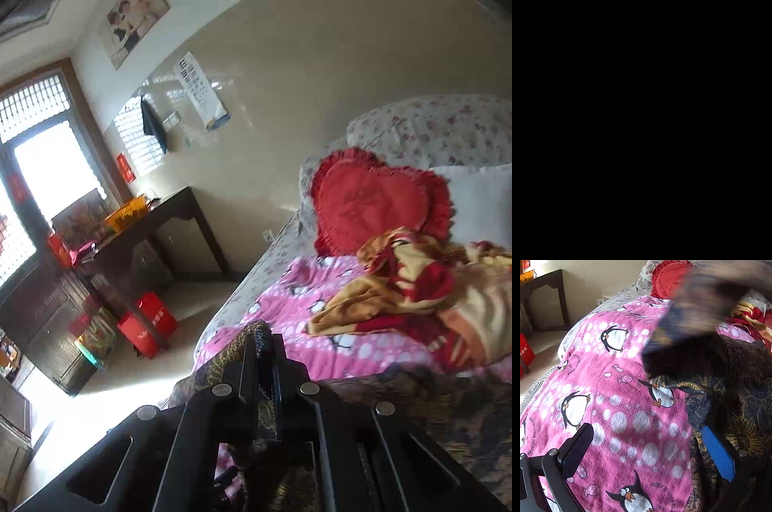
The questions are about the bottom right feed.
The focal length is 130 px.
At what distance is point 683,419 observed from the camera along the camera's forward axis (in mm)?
151

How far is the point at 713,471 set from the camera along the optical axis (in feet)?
0.34

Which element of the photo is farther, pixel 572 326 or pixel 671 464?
pixel 572 326

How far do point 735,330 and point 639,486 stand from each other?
1.101 feet

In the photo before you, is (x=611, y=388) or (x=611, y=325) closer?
(x=611, y=388)

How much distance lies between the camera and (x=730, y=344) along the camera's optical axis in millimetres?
164

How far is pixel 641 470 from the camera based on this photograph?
0.380 feet

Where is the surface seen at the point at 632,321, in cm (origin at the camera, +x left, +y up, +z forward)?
(2.5, 12.0, 22.2)

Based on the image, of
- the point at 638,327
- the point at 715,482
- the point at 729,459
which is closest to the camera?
the point at 729,459

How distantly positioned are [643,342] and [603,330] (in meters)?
0.09

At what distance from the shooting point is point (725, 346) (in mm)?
162

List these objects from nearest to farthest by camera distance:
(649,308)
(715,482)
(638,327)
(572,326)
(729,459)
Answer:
1. (729,459)
2. (715,482)
3. (638,327)
4. (649,308)
5. (572,326)

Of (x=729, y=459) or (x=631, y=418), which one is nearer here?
(x=729, y=459)

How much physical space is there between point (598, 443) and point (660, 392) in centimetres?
9.7

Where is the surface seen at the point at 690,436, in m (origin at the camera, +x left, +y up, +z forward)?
(-0.053, -0.060, 0.142)

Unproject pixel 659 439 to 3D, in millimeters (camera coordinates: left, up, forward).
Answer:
(-15, -59, 135)

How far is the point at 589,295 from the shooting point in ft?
3.35

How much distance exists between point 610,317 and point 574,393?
164 millimetres

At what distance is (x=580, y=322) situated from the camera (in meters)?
0.39

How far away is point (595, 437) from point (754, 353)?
27.6cm

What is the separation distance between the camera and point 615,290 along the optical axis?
977 millimetres

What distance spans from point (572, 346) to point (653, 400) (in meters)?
0.20

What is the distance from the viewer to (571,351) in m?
0.23
